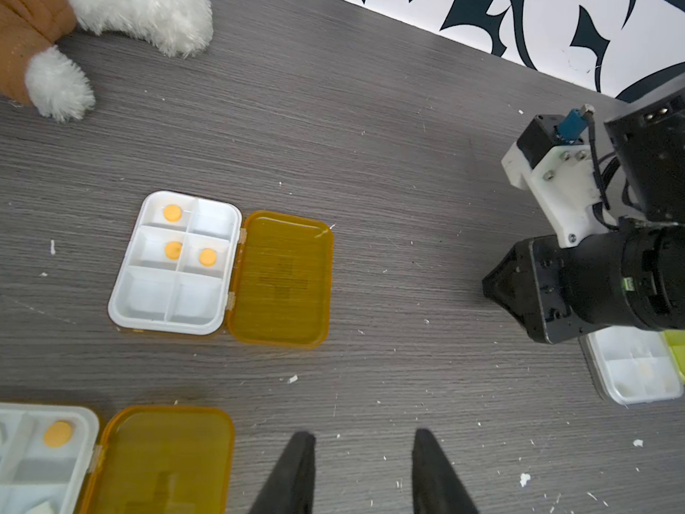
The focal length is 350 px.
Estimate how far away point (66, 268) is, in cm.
22.7
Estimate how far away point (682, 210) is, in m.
0.160
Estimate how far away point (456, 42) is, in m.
0.533
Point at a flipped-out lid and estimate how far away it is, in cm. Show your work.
Location: (281, 284)
Opposite edges: (275, 344), (287, 214)
Apparent span = √((287 - 275)² + (344 - 214)²) = 131 px
Physical span ≈ 9.8 cm
Depth = focal length × physical span / apparent span = 350 × 9.8 / 131 = 26.2 cm
